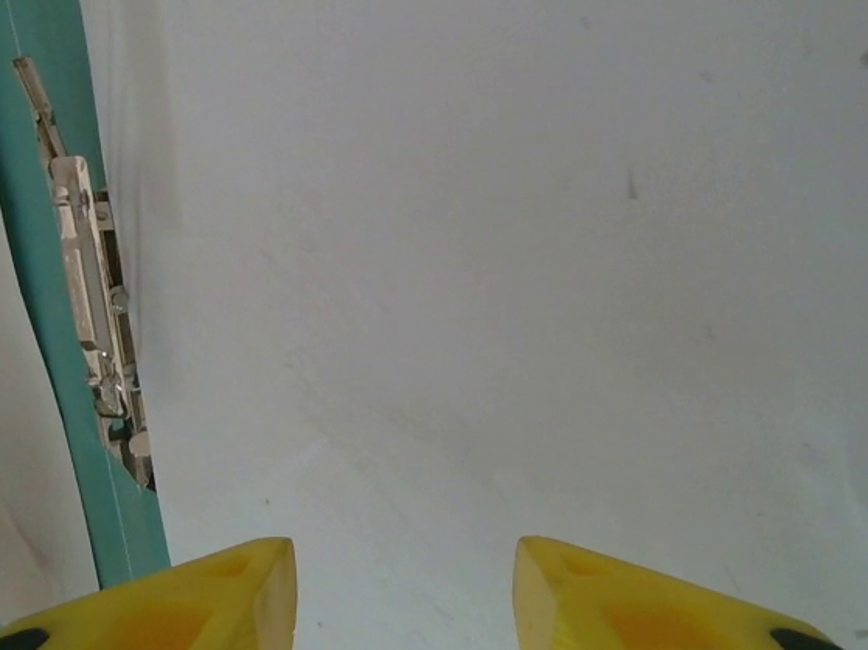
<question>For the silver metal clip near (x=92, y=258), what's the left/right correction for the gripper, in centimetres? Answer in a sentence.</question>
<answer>The side-to-side move that centers the gripper on the silver metal clip near (x=92, y=258) is 8.7 cm left.</answer>
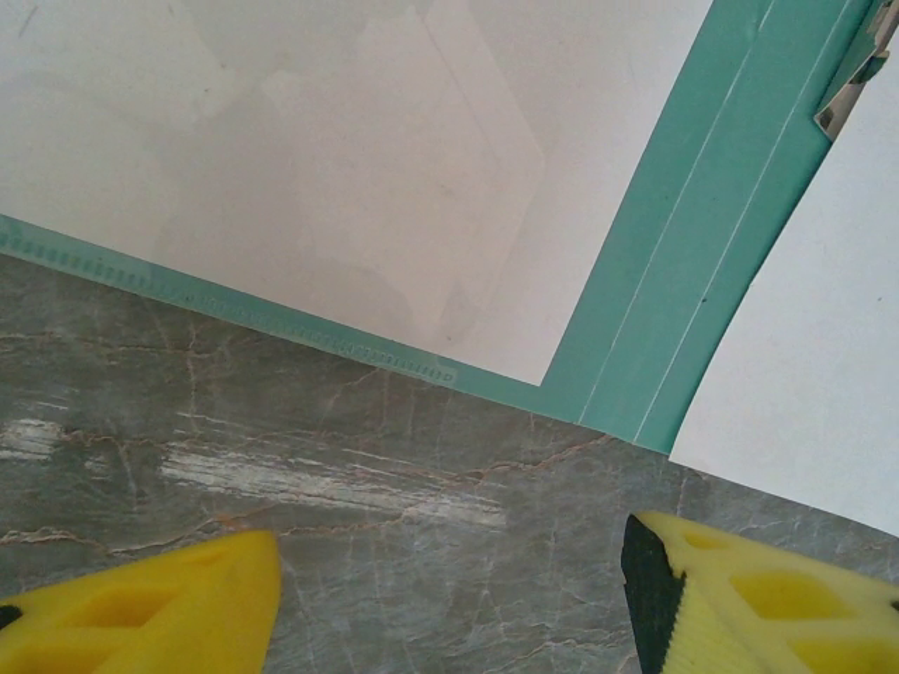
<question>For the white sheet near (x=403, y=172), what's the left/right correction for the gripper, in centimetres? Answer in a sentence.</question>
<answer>The side-to-side move that centers the gripper on the white sheet near (x=403, y=172) is 1.1 cm left.</answer>
